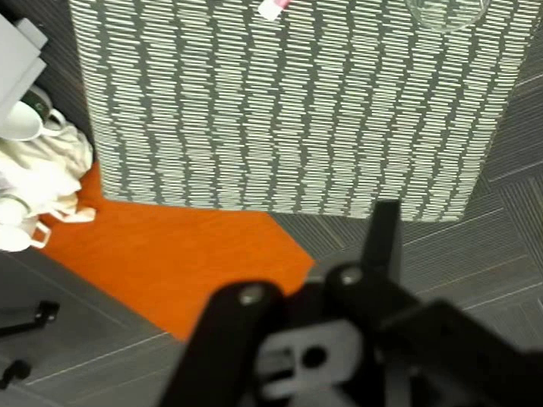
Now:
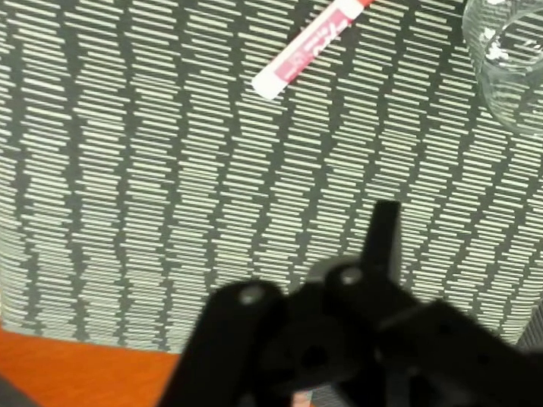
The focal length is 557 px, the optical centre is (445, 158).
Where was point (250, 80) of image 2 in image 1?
[257, 8]
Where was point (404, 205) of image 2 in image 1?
[374, 90]
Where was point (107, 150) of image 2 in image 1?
[165, 64]
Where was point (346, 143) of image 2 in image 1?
[328, 48]
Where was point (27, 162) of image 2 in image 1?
[113, 76]
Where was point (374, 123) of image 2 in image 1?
[345, 32]
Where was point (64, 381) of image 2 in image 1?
[127, 273]
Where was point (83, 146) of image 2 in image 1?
[149, 62]
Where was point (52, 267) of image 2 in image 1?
[135, 150]
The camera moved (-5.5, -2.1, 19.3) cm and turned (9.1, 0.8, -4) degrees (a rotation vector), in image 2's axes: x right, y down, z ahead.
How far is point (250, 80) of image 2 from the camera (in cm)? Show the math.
Match in image 1: (257, 8)
Lens distortion: small
With the camera's turn undone = (257, 8) rotated by (-9.1, -0.8, 4) degrees = (262, 87)
Disparity in x = 262 − 250 = 12 px
Pixels from centre = 262 − 445 = -183 px
Depth = (focal length × move right − pixels from centre × move ahead) ÷ disparity = (557 × (-5.5) − (-183) × 19.3) ÷ 12 = (-3063.5 − (-3531.9)) ÷ 12 = 468.4 ÷ 12 = 39.0 cm
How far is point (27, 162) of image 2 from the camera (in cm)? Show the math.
Match in image 1: (113, 76)
Lens distortion: small
With the camera's turn undone = (113, 76) rotated by (-9.1, -0.8, 4) degrees = (111, 142)
Disparity in x = 111 − 27 = 84 px
Pixels from centre = 111 − 445 = -334 px
Depth = (focal length × move right − pixels from centre × move ahead) ÷ disparity = (557 × (-5.5) − (-334) × 19.3) ÷ 84 = (-3063.5 − (-6446.2)) ÷ 84 = 3382.7 ÷ 84 = 40.3 cm
